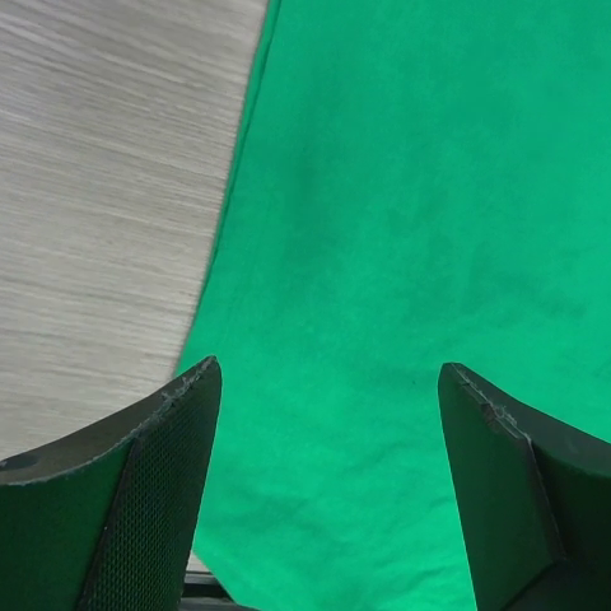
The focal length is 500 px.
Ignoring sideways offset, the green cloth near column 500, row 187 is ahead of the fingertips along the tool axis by 14cm.
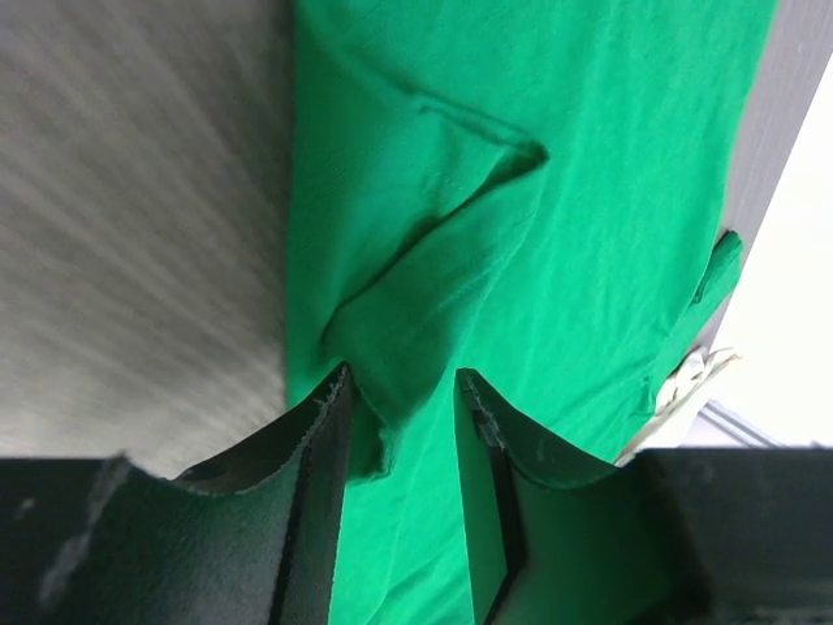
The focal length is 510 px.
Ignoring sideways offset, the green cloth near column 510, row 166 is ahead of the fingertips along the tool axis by 6cm.
